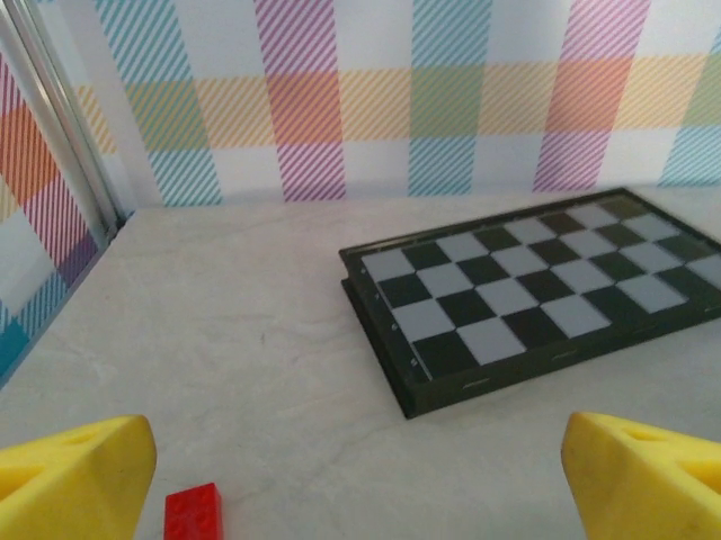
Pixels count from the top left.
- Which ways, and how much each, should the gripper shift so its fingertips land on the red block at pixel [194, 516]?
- Left: 0.099 m, down: 0.183 m, forward: 0.109 m.
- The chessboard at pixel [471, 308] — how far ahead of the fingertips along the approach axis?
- 0.256 m.
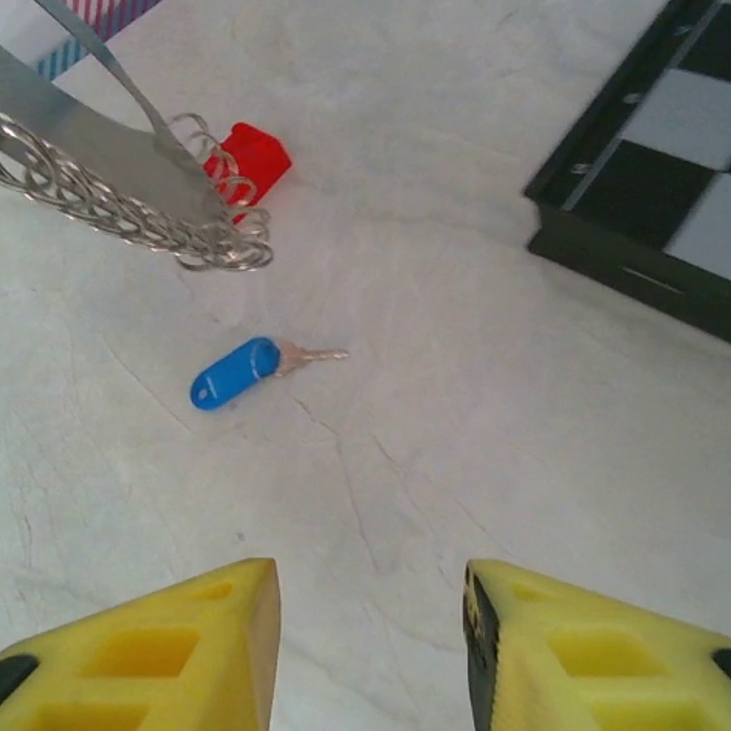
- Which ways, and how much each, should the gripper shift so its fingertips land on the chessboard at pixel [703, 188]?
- Right: 0.124 m, up: 0.032 m, forward: 0.160 m.
